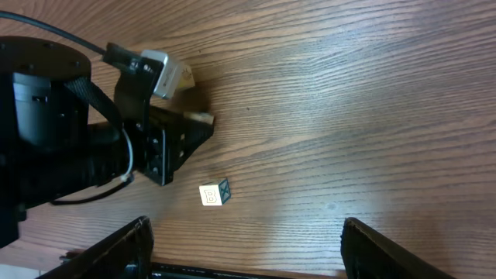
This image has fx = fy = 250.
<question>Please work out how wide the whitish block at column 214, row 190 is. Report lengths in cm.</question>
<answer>About 4.1 centimetres across.</answer>
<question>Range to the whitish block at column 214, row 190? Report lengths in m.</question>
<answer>It's roughly 0.339 metres from the lens.</answer>
